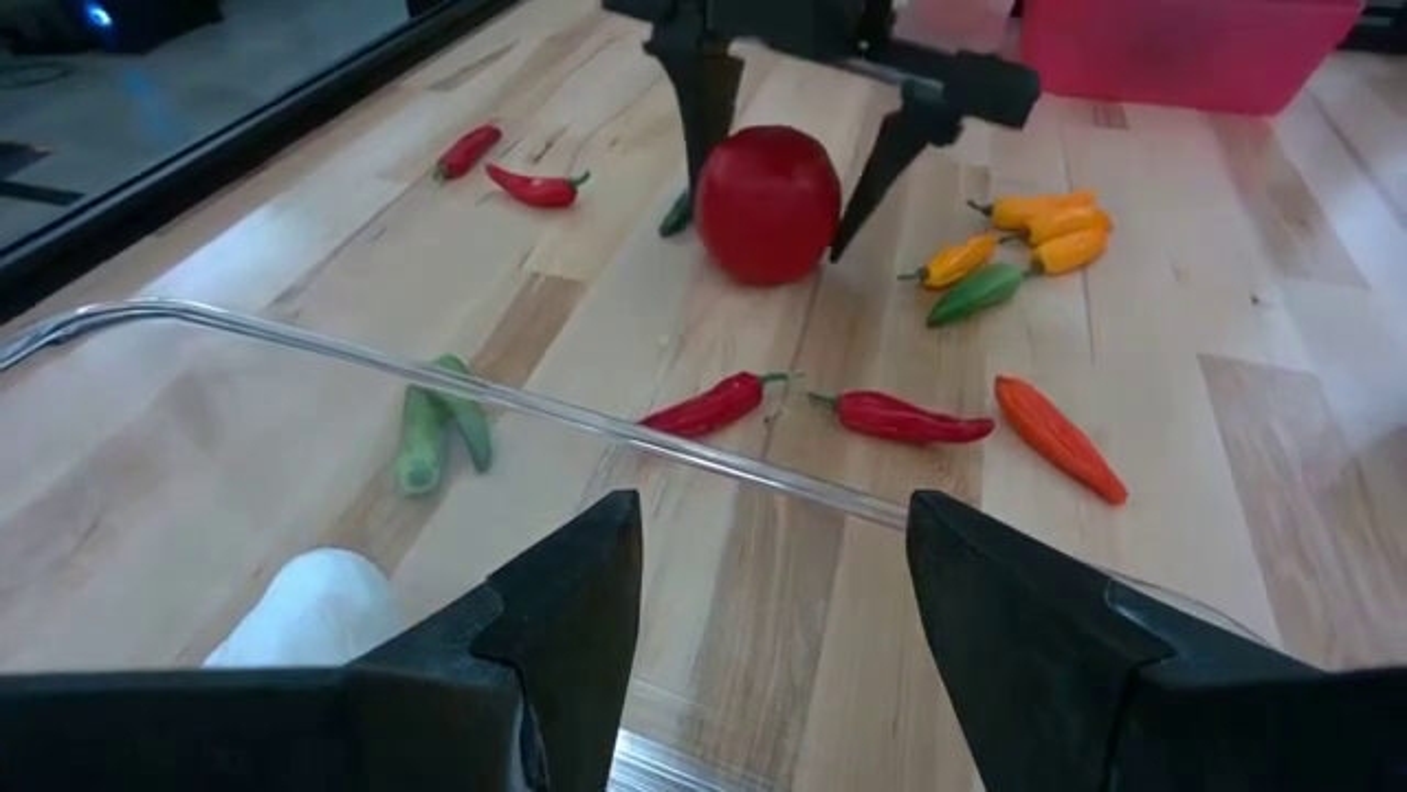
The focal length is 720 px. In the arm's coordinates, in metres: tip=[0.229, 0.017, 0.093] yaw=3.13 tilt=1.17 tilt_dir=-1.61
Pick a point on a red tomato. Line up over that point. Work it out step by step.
Red tomato: pixel (768, 203)
Spot straight below the gripper: (734, 776)
Gap right in the picture ≈ 0.017 m
Gap up in the picture ≈ 0.204 m
Picture right, in the arm's axes = (cos(yaw), sin(yaw)) = (cos(3.13), sin(3.13)) = (-1.000, 0.012)
Picture up, in the arm's axes = (-sin(yaw), cos(yaw)) = (-0.012, -1.000)
Move = gap right × picture right + gap up × picture up = 0.017 × (-1.000, 0.012) + 0.204 × (-0.012, -1.000) = (-0.019, -0.204) m
Goal = tip + move = (0.229, 0.017) + (-0.019, -0.204) = (0.210, -0.187) m
Distance to move = √((-0.019)² + (-0.204)²) = 0.205 m
Already lined up (within 0.02 m)? 0.205 ≥ 0.02, so no
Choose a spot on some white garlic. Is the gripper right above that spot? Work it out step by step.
White garlic: pixel (313, 610)
Spot straight below the gripper: (734, 776)
Gap right in the picture ≈ -0.092 m
Gap up in the picture ≈ 0.013 m
Picture right, in the arm's axes = (cos(yaw), sin(yaw)) = (cos(3.13), sin(3.13)) = (-1.000, 0.012)
Picture up, in the arm's axes = (-sin(yaw), cos(yaw)) = (-0.012, -1.000)
Move = gap right × picture right + gap up × picture up = -0.092 × (-1.000, 0.012) + 0.013 × (-0.012, -1.000) = (0.092, -0.014) m
Goal = tip + move = (0.229, 0.017) + (0.092, -0.014) = (0.321, 0.003) m
Distance to move = √(0.092² + (-0.014)²) = 0.093 m
Lined up (within 0.02 m)? 0.093 ≥ 0.02, so no
